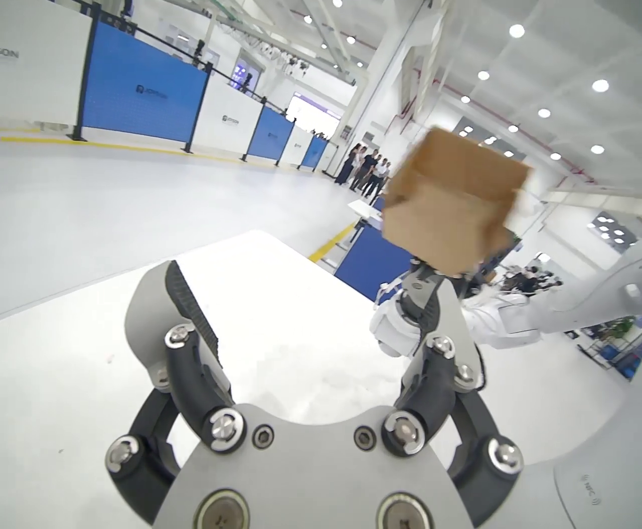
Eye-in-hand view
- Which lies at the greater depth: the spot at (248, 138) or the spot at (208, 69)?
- The spot at (248, 138)
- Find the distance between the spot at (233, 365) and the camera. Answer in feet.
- 1.3 feet
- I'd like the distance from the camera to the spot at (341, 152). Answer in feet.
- 22.1 feet
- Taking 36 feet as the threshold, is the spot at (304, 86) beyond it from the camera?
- Nope
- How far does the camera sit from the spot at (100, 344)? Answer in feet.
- 1.0 feet
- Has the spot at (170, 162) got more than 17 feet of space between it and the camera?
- Nope
